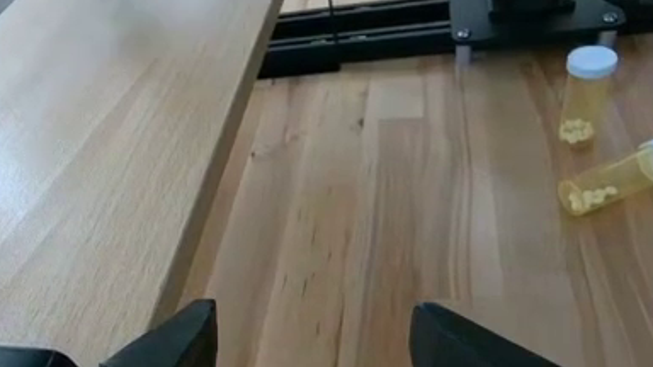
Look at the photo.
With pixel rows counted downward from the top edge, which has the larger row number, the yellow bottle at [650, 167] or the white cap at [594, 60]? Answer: the yellow bottle
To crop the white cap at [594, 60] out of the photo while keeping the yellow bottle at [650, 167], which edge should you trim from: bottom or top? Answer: top
